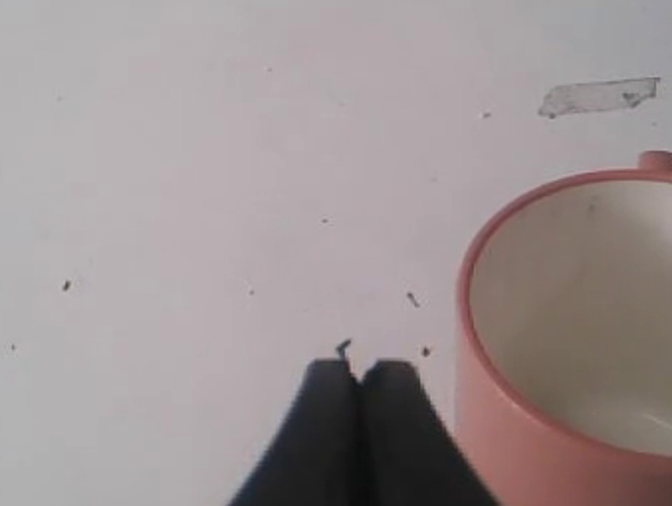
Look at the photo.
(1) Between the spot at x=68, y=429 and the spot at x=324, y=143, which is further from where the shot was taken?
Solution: spot at x=324, y=143
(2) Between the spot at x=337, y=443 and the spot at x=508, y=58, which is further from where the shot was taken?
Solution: spot at x=508, y=58
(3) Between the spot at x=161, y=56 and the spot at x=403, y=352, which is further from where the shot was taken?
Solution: spot at x=161, y=56
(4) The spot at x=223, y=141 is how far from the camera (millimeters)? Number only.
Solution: 403
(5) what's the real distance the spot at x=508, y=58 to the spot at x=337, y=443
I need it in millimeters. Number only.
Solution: 359
